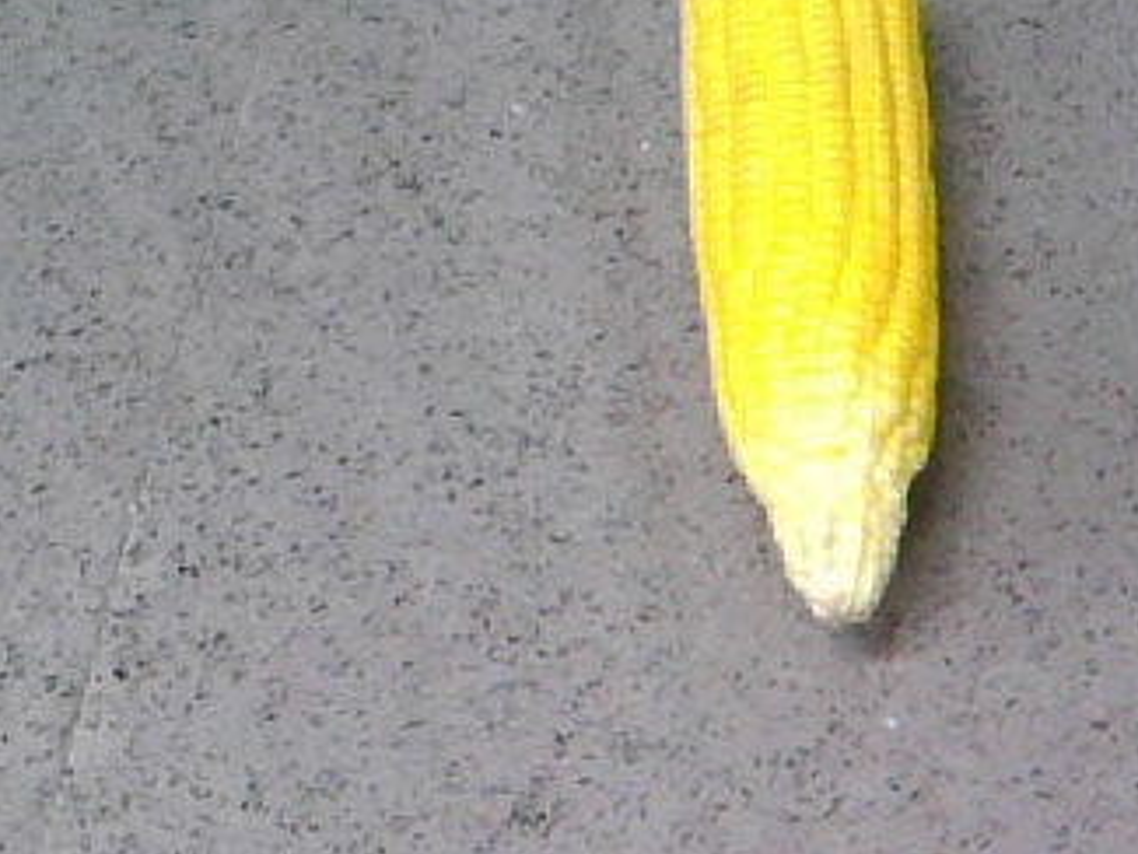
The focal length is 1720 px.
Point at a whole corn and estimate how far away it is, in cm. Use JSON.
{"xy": [821, 215], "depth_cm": 32.0}
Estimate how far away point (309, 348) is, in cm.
36.3
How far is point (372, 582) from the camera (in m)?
0.33
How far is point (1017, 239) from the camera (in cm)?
37.9
